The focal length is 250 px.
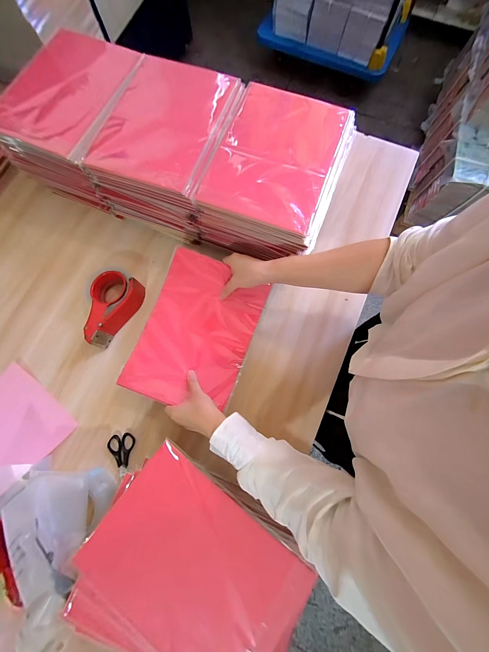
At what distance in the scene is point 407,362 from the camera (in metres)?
0.269

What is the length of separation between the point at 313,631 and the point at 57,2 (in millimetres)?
2570

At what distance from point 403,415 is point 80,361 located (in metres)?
0.602

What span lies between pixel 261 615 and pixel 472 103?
197.5 cm

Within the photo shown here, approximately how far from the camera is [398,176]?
62.6 cm

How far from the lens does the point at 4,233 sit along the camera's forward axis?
65.5cm

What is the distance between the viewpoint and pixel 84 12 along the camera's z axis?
0.737 metres

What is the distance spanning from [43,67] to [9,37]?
0.645 feet

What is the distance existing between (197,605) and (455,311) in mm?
539

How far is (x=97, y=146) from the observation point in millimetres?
478

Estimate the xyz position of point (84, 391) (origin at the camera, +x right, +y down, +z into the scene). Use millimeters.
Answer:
(-343, 139, 524)

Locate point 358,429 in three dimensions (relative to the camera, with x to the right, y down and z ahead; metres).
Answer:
(0.146, 0.132, 0.314)

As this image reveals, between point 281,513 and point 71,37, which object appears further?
point 71,37

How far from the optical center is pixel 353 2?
1.529 metres

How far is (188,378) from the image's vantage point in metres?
0.467

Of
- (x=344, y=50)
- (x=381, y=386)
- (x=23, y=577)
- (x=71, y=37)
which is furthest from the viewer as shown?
(x=344, y=50)

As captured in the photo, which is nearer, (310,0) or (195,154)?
(195,154)

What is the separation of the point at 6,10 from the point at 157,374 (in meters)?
0.907

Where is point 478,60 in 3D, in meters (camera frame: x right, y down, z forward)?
(1.185, -1.346, 1.240)

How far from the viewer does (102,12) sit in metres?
1.361

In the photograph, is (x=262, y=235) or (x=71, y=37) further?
(x=71, y=37)

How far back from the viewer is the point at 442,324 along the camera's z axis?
0.246m

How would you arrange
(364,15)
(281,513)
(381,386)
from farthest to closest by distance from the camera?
1. (364,15)
2. (281,513)
3. (381,386)
